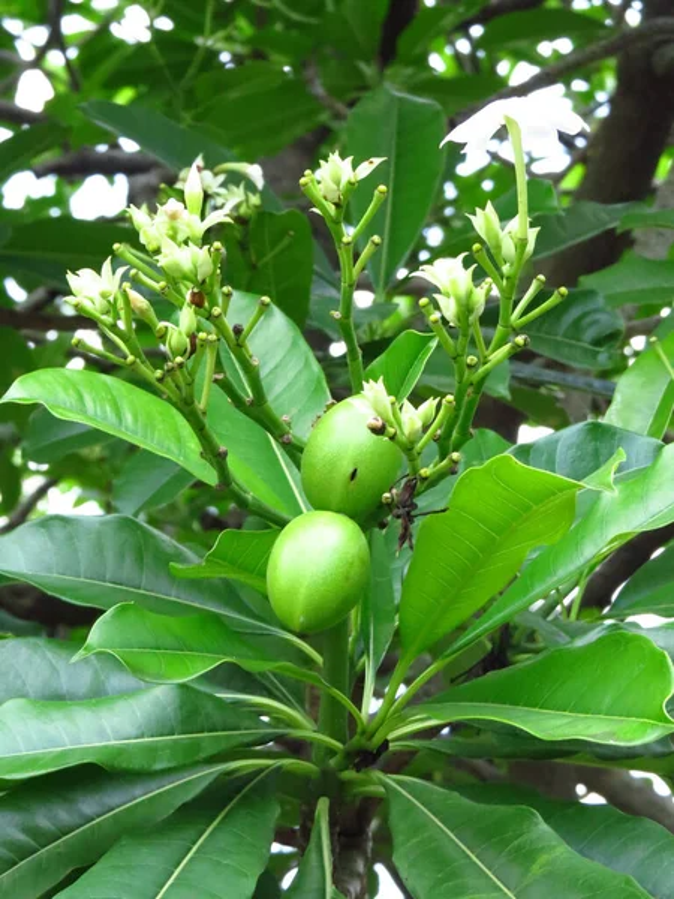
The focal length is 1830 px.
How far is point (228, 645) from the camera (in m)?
1.016
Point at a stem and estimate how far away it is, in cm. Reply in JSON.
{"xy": [337, 682], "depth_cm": 109.2}
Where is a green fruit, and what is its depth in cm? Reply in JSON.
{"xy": [318, 571], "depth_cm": 93.6}
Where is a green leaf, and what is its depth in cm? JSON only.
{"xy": [486, 851], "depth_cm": 100.8}
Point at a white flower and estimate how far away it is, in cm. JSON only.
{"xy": [529, 120], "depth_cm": 98.7}
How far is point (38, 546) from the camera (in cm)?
112.1
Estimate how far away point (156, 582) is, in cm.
113.9
